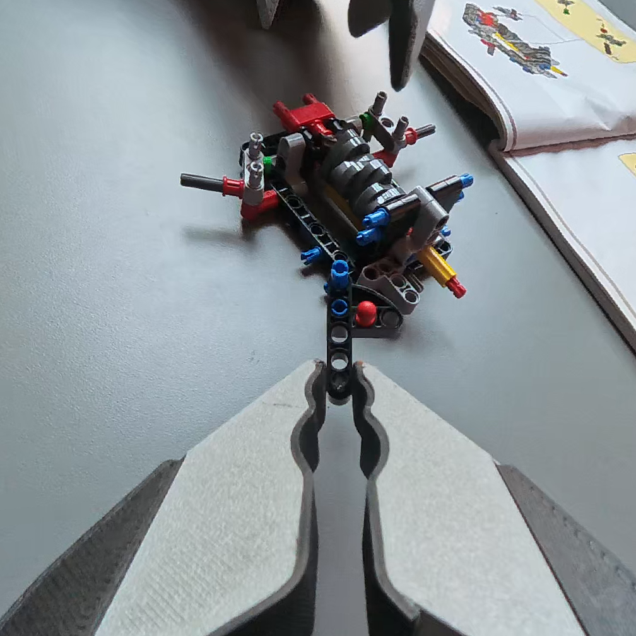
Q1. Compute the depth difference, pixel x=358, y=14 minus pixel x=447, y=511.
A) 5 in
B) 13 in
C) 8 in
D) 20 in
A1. C)

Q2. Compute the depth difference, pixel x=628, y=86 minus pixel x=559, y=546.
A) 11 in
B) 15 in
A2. A)

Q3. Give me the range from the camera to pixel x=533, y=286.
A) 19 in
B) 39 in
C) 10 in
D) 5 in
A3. C)

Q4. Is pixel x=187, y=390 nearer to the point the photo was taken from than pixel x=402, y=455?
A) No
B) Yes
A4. A)

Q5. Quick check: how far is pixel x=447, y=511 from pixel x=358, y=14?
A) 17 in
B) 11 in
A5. B)

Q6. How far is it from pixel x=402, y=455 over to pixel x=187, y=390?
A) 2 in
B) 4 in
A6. B)

